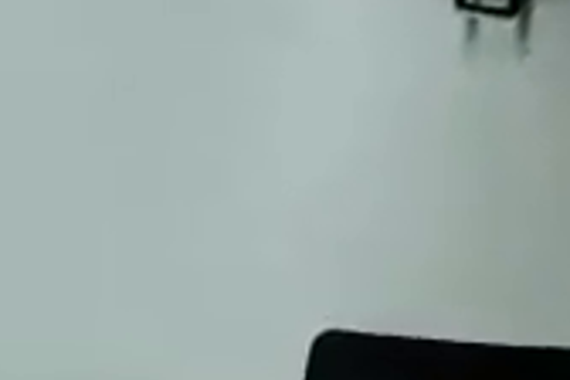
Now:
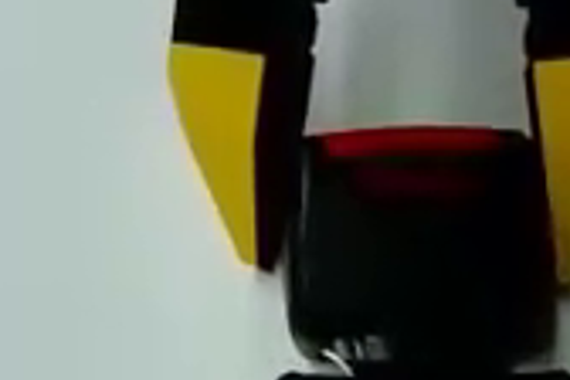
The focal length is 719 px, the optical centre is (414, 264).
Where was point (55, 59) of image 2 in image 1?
[146, 84]
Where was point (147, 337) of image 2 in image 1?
[197, 326]
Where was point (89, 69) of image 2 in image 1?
[177, 96]
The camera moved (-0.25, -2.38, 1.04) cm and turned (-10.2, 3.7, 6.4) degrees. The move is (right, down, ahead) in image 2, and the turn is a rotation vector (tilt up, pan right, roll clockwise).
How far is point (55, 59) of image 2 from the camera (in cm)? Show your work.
Same point in image 1: (146, 84)
Lens distortion: too large to triangulate
Estimated depth ≈ 18.7 cm
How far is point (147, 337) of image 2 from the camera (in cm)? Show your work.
Same point in image 1: (197, 326)
Lens distortion: too large to triangulate
Estimated depth ≈ 14.8 cm
